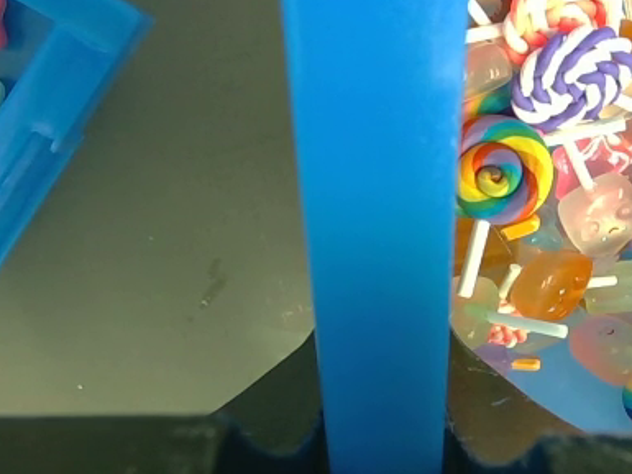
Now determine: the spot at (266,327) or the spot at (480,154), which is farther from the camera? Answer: I'd go with the spot at (266,327).
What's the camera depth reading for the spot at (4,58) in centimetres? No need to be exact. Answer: Somewhere near 20 centimetres.
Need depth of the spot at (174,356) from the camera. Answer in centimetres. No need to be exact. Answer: 24 centimetres from the camera.
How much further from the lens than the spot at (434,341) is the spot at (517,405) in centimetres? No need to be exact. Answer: by 2 centimetres
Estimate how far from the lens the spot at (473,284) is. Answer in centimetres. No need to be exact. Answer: Somewhere near 15 centimetres.
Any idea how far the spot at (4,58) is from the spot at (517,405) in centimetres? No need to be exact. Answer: That's roughly 19 centimetres.
